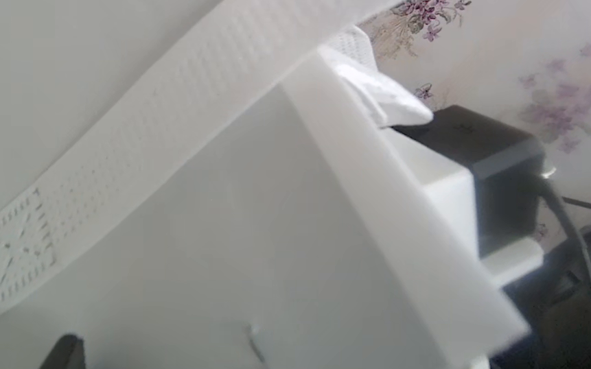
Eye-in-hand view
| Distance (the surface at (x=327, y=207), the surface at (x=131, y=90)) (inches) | 1.7 |
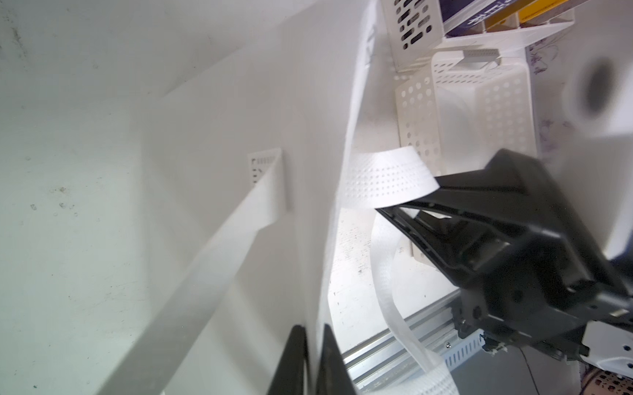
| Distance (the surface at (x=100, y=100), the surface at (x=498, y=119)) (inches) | 23.1 |
